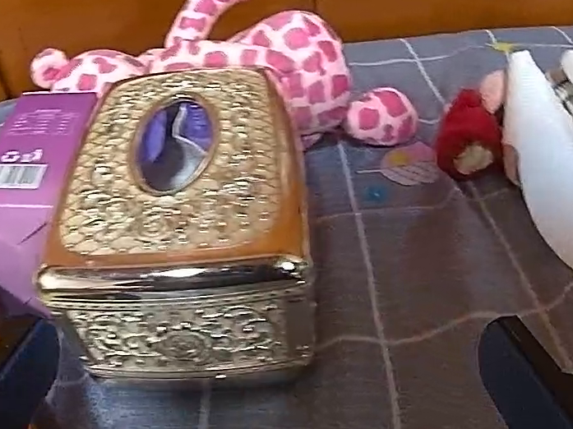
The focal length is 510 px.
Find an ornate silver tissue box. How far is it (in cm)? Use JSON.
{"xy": [178, 269], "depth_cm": 19.3}
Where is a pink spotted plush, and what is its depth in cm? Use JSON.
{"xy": [293, 46], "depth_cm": 33.5}
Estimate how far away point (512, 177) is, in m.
0.343
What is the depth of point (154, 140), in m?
0.259
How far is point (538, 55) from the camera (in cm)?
49.8
